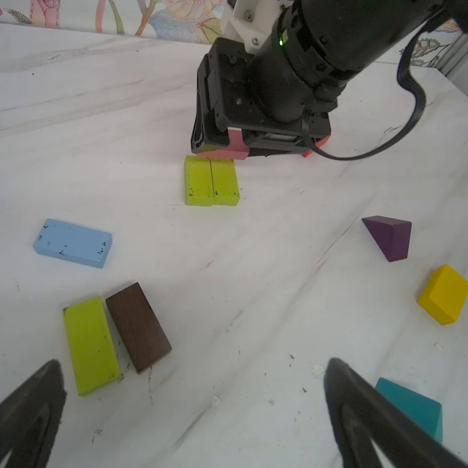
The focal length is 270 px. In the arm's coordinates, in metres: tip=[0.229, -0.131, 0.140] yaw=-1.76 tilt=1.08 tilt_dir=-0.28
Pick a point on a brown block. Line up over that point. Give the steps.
Brown block: at (147, 344)
Spot straight below the gripper: (162, 401)
Error right in the picture: about -0.016 m
Error up in the picture: about 0.034 m
Picture right, in the arm's axes = (cos(yaw), sin(yaw)) = (cos(-1.76), sin(-1.76)) = (-0.188, -0.982)
Picture up, in the arm's axes = (-sin(yaw), cos(yaw)) = (0.982, -0.188)
Move = error right * picture right + error up * picture up = -0.016 * (-0.188, -0.982) + 0.034 * (0.982, -0.188) = (0.036, 0.009) m
New position = tip + move = (0.229, -0.131) + (0.036, 0.009) = (0.265, -0.122) m
Distance to move = sqrt(0.036^2 + 0.009^2) = 0.037 m
Lined up before the move (within 0.02 m)? 0.037 >= 0.02, so no
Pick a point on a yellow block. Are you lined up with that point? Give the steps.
Yellow block: at (443, 298)
Spot straight below the gripper: (162, 401)
Error right in the picture: about 0.283 m
Error up in the picture: about 0.084 m
Picture right, in the arm's axes = (cos(yaw), sin(yaw)) = (cos(-1.76), sin(-1.76)) = (-0.188, -0.982)
Picture up, in the arm's axes = (-sin(yaw), cos(yaw)) = (0.982, -0.188)
Move = error right * picture right + error up * picture up = 0.283 * (-0.188, -0.982) + 0.084 * (0.982, -0.188) = (0.029, -0.294) m
New position = tip + move = (0.229, -0.131) + (0.029, -0.294) = (0.258, -0.425) m
Distance to move = sqrt(0.029^2 + (-0.294)^2) = 0.295 m
Lined up (within 0.02 m)? 0.295 >= 0.02, so no
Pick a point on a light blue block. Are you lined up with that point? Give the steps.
Light blue block: at (70, 242)
Spot straight below the gripper: (162, 401)
Error right in the picture: about -0.091 m
Error up in the picture: about 0.112 m
Picture right, in the arm's axes = (cos(yaw), sin(yaw)) = (cos(-1.76), sin(-1.76)) = (-0.188, -0.982)
Picture up, in the arm's axes = (-sin(yaw), cos(yaw)) = (0.982, -0.188)
Move = error right * picture right + error up * picture up = -0.091 * (-0.188, -0.982) + 0.112 * (0.982, -0.188) = (0.127, 0.068) m
New position = tip + move = (0.229, -0.131) + (0.127, 0.068) = (0.356, -0.063) m
Distance to move = sqrt(0.127^2 + 0.068^2) = 0.144 m
Lined up (within 0.02 m)? 0.144 >= 0.02, so no
